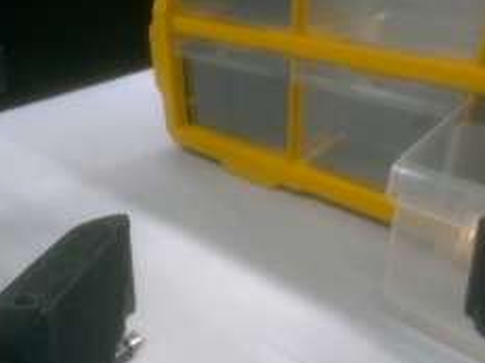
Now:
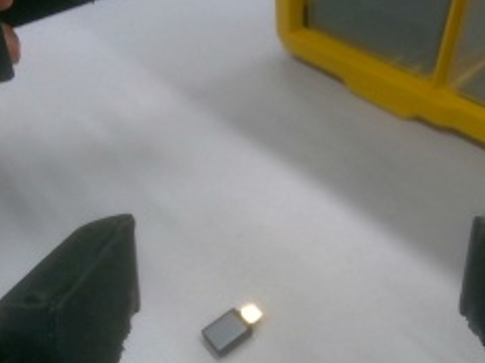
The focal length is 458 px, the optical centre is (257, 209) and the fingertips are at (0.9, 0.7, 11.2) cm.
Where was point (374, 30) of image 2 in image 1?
[243, 122]
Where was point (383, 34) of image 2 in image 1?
[249, 125]
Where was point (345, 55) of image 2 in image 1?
[222, 143]
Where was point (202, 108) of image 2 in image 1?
[101, 188]
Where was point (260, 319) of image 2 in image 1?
[140, 342]
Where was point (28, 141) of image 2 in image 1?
out of view
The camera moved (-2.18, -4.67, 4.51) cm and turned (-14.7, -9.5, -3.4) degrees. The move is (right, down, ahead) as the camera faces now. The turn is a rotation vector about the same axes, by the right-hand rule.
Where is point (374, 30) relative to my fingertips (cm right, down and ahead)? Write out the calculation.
In image 1: (243, 122)
Lens distortion: small
Without the rotation = (243, 122) rotated by (14.7, 9.5, 3.4) degrees = (331, -9)
Parallax in x = 331 - 374 = -43 px
Pixels from centre = 331 - 257 = 74 px
Depth = (focal length × move right - pixels from centre × move ahead) / parallax = (458 × (-2.18) - 74 × 4.51) / (-43) = (-998.44 - 333.74) / (-43) = -1332.18 / (-43) = 31.0 cm
Right of the camera ≈ 8.0 cm
Down from the camera ≈ -12.2 cm
Offset = (right, down, depth) - fingertips = (8.0, -12.2, 31.0) - (0.9, 0.7, 11.2) = (7.1, -12.9, 19.8) cm
If I closed now, would that point be between the fingertips? no
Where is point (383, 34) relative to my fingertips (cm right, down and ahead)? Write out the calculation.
In image 1: (249, 125)
Lens distortion: small
Without the rotation = (249, 125) rotated by (14.7, 9.5, 3.4) degrees = (338, -6)
Parallax in x = 338 - 383 = -45 px
Pixels from centre = 338 - 257 = 81 px
Depth = (focal length × move right - pixels from centre × move ahead) / parallax = (458 × (-2.18) - 81 × 4.51) / (-45) = (-998.44 - 365.31) / (-45) = -1363.75 / (-45) = 30.3 cm
Right of the camera = (x - centre x) × depth / focal length = (383 - 257) × 30.3 / 458 = 8.3 cm
Down from the camera = (y - centre y) × depth / focal length = (34 - 209) × 30.3 / 458 = -11.6 cm
Offset = (right, down, depth) - fingertips = (8.3, -11.6, 30.3) - (0.9, 0.7, 11.2) = (7.4, -12.3, 19.1) cm
If I closed now, would that point be between the fingertips? no
